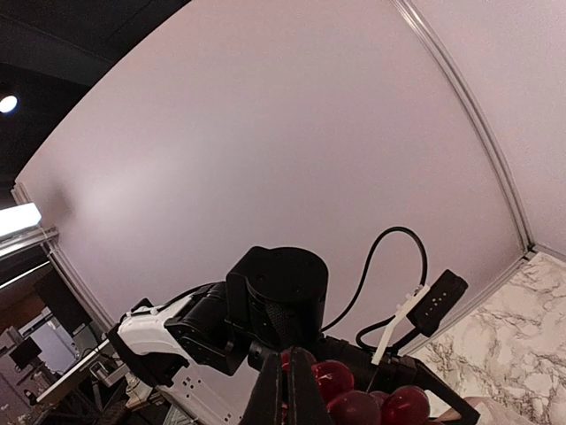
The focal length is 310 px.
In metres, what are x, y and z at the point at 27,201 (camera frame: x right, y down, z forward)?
(-0.670, -0.024, 0.636)

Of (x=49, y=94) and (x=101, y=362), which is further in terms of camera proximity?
(x=49, y=94)

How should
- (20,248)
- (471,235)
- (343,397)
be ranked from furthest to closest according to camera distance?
1. (471,235)
2. (20,248)
3. (343,397)

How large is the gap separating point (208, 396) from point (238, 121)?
0.520m

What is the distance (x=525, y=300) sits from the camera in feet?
1.547

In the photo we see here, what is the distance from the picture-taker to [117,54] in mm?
2639

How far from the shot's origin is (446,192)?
0.610 m

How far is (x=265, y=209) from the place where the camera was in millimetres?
626

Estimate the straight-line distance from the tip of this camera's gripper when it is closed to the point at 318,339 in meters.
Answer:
0.146

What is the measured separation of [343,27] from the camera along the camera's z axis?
562 millimetres

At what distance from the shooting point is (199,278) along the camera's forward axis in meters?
0.655

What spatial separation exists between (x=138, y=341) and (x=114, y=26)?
3.264 meters

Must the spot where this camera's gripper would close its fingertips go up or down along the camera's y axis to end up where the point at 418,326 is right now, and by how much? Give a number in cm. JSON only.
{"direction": "down", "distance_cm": 3.8}

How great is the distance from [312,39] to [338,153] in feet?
0.818

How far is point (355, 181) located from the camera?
61.3 cm

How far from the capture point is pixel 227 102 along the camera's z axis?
59.2 cm

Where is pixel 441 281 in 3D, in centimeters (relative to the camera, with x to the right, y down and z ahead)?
(13.3, 5.6, 21.5)

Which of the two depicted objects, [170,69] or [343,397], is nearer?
[343,397]

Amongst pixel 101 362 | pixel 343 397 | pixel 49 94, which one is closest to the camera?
pixel 343 397

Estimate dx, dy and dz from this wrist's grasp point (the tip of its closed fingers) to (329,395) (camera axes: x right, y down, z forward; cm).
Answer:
(1.6, 0.6, -1.1)

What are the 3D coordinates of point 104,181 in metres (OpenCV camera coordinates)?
(-0.393, -0.065, 0.626)

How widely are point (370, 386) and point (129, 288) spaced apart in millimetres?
643

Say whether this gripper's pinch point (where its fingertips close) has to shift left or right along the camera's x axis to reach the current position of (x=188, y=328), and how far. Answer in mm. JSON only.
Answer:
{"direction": "left", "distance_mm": 79}

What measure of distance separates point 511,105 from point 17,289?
5850 millimetres

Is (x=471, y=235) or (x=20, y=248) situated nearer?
(x=20, y=248)

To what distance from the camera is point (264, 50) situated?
573 millimetres

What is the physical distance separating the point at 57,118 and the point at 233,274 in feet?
11.626
